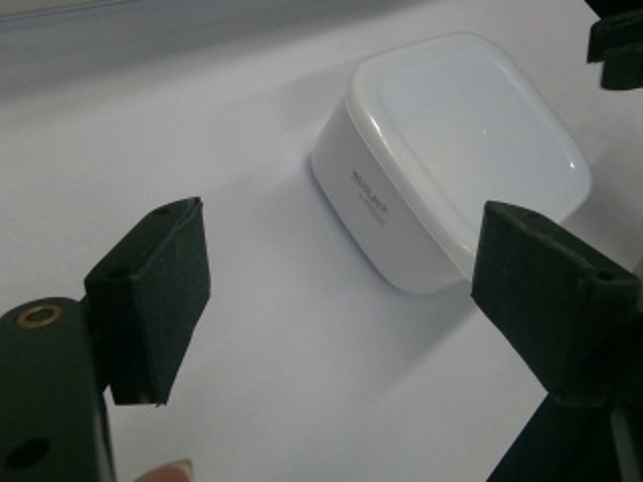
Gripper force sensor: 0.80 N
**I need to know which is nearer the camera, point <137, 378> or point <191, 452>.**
Point <137, 378>.

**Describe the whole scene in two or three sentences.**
Two dark gripper jaws reach in from the left and right over a plain white surface. A white, rounded-square container with a lid and small dark print on its side sits toward the upper right. A fingertip shows at the bottom edge of the view.

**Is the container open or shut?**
The container is shut, with its lid on.

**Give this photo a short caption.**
Gripper approaching a white container

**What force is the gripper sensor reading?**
The gripper force sensor reads 0.80 N.

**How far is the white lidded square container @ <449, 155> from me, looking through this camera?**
0.195 m.

